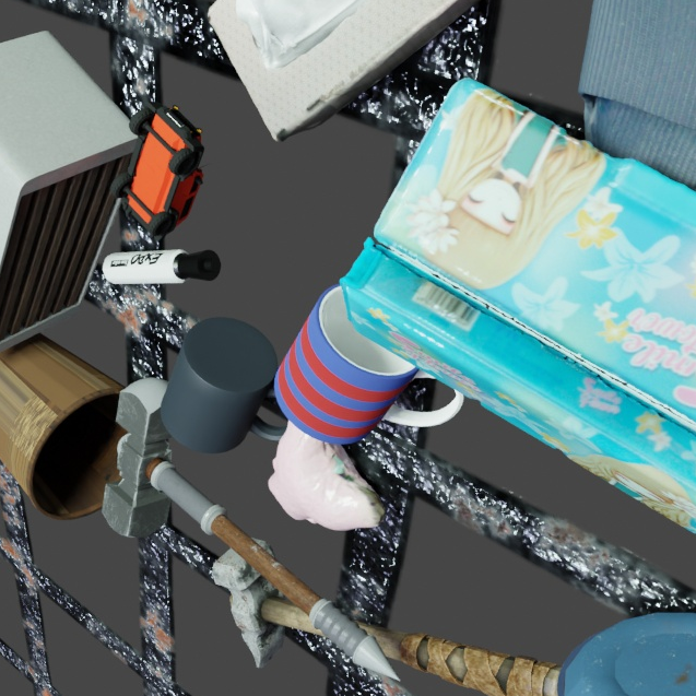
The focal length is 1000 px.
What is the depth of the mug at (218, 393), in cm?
75.0
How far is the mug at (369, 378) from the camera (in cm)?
63.9
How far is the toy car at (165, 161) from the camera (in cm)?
69.9
